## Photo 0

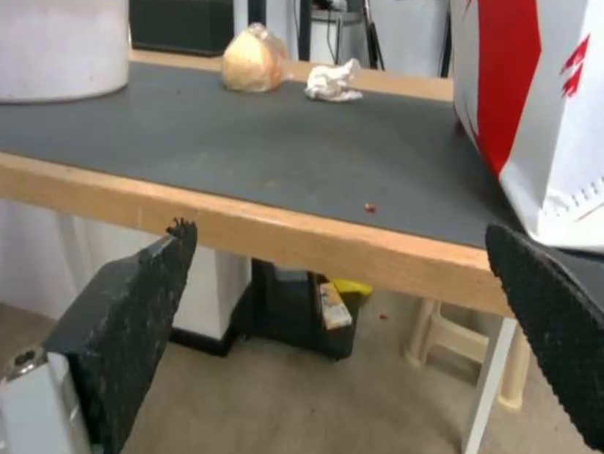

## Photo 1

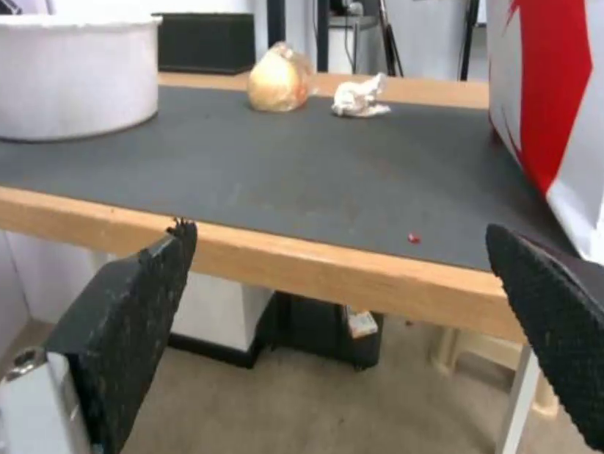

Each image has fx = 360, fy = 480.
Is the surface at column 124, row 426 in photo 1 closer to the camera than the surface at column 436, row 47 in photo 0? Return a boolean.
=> true
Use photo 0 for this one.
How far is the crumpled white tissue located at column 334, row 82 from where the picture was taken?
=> 48 cm
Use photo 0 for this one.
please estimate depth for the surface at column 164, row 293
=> 11 cm
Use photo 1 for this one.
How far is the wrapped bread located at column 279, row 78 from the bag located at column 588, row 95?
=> 38 cm
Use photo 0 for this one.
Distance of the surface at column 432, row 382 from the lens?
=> 119 cm
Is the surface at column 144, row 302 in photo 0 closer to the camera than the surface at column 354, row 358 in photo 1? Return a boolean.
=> true
